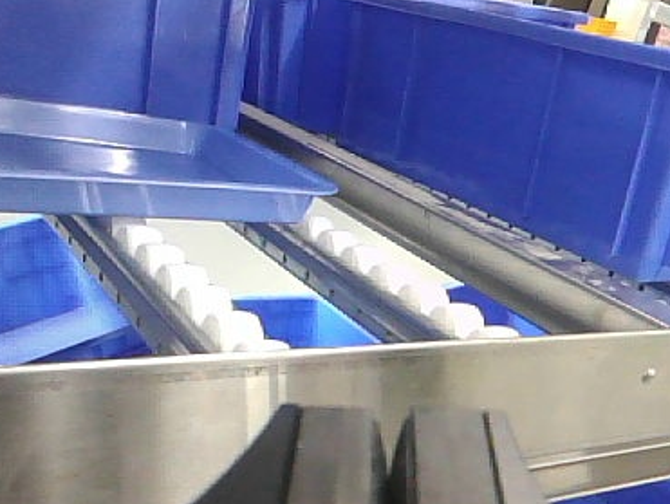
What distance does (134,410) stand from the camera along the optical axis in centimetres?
31.2

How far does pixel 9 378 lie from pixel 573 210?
519 millimetres

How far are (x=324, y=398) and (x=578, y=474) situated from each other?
0.19m

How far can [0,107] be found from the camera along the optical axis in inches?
27.49

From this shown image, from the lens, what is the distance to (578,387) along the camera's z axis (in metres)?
0.45

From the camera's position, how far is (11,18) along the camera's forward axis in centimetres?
75.7

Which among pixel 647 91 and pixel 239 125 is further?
pixel 239 125

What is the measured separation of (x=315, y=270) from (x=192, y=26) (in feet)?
1.04

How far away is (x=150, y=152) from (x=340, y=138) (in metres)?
0.33

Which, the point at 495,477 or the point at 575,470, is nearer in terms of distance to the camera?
the point at 495,477

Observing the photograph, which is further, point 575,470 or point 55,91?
point 55,91

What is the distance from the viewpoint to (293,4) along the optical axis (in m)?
0.99

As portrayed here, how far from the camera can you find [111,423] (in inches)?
12.13

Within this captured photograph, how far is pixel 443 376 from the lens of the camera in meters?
0.40

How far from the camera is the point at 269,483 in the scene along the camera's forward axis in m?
0.09

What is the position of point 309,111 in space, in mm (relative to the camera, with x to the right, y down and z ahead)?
(-28, -162, 1034)

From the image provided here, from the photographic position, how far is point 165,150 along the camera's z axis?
73.6 centimetres

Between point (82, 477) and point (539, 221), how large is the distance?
1.675 ft

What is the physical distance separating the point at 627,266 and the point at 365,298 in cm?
22.1

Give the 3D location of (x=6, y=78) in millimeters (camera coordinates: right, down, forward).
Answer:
(-275, -145, 773)

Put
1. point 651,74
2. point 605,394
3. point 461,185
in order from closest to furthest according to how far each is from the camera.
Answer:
1. point 605,394
2. point 651,74
3. point 461,185

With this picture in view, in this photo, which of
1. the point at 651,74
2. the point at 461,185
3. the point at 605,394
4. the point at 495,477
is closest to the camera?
the point at 495,477

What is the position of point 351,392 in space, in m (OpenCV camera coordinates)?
(0.007, 0.058, 0.365)
